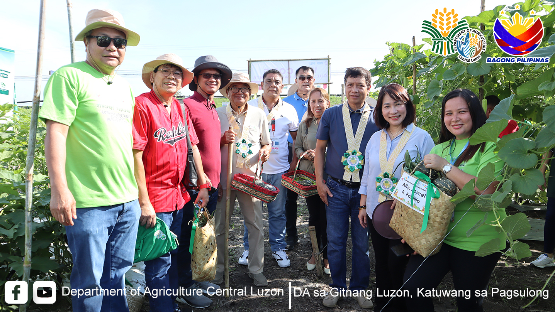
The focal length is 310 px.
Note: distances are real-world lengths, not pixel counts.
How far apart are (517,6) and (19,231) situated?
13.2ft

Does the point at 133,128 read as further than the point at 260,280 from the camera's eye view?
No

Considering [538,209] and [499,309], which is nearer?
[499,309]

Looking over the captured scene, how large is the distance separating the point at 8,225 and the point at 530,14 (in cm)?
408

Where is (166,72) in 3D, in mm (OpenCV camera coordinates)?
(-910, -683, 2506)

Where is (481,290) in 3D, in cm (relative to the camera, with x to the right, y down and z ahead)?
(126, 84, 190)

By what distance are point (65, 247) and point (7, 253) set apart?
0.38m

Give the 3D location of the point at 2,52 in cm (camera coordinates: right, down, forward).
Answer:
(-680, -256, 755)

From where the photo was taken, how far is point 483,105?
2230mm

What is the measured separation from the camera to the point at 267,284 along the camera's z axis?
337 cm

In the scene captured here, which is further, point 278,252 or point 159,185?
point 278,252

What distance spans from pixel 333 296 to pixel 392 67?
9.02 ft

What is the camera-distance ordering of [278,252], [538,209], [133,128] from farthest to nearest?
[538,209]
[278,252]
[133,128]

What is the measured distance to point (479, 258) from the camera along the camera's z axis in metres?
1.88

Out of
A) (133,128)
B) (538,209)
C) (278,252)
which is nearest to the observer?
(133,128)

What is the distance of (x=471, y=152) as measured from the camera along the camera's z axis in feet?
6.45

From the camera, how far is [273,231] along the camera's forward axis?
4.06 metres

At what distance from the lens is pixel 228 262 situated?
3469 millimetres

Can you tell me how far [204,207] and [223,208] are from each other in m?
0.47

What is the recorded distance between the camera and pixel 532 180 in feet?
4.57

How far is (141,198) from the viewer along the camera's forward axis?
7.42ft

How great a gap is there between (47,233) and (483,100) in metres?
3.48

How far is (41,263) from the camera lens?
2271 mm
